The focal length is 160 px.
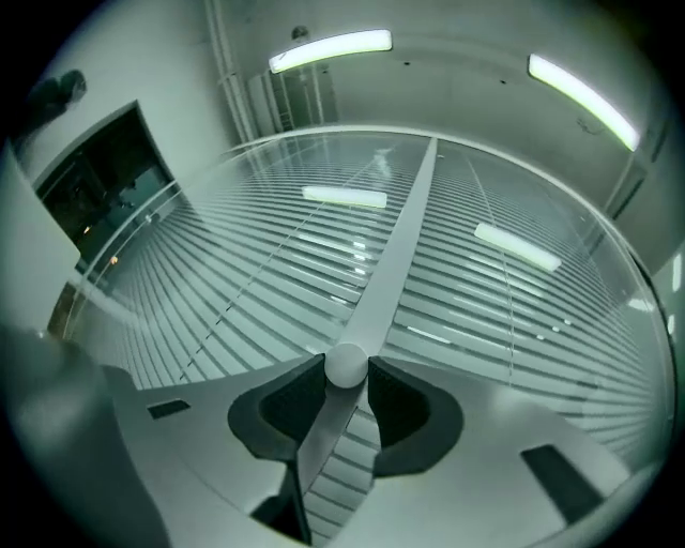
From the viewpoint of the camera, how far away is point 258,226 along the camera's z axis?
28.6 centimetres

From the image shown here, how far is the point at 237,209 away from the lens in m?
0.346

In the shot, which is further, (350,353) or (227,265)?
(227,265)

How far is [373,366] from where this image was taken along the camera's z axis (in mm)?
90

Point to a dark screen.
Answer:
(103,182)

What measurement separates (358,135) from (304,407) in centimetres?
118.7

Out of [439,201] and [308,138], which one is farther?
[308,138]

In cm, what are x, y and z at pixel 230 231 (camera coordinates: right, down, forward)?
(-23.8, -9.1, 28.9)

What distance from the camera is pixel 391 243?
0.568ft

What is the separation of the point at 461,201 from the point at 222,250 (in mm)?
490

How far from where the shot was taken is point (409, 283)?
0.181 m

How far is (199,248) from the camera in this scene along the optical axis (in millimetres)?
270

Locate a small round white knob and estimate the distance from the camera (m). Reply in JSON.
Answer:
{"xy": [344, 363], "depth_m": 0.107}

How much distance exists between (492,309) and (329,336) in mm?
190

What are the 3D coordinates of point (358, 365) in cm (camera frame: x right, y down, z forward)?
(1.0, 6.6, 10.8)

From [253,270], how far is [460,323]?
0.904 ft

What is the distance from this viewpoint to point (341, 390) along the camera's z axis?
109mm

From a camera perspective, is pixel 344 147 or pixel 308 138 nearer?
pixel 344 147

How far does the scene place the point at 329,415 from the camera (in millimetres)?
91
